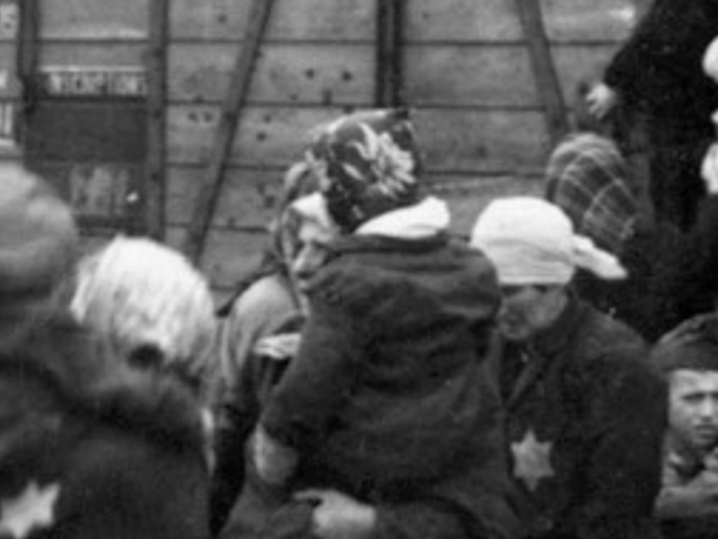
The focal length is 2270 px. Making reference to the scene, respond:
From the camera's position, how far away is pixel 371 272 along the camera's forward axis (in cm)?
448

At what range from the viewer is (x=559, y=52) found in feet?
26.8

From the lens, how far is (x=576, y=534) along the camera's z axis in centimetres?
515

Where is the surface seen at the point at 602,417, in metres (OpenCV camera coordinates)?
(0.55, 0.33, 5.10)

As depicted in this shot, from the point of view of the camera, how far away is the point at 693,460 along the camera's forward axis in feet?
19.8

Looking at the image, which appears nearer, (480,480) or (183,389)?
(183,389)

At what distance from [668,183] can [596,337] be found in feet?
10.2

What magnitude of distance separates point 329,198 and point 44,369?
52.1 inches

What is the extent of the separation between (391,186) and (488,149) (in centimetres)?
374

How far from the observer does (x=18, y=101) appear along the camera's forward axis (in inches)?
371

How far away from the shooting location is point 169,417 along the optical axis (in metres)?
3.53

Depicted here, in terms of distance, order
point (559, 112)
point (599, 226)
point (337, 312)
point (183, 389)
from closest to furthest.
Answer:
point (183, 389) < point (337, 312) < point (599, 226) < point (559, 112)

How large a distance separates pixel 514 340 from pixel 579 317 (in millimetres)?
163

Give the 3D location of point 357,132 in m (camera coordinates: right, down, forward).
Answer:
(0.00, -0.28, 4.66)

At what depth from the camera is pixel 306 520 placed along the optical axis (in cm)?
429

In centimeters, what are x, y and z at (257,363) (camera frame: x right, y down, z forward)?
(-21, 20, 483)

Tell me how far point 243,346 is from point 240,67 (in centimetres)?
357

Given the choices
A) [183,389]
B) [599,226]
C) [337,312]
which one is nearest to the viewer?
[183,389]

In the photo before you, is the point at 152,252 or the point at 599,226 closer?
the point at 152,252

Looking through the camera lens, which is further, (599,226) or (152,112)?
(152,112)

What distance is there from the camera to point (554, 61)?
26.8 feet

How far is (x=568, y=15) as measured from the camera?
8.15 m

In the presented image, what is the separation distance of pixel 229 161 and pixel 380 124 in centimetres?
417
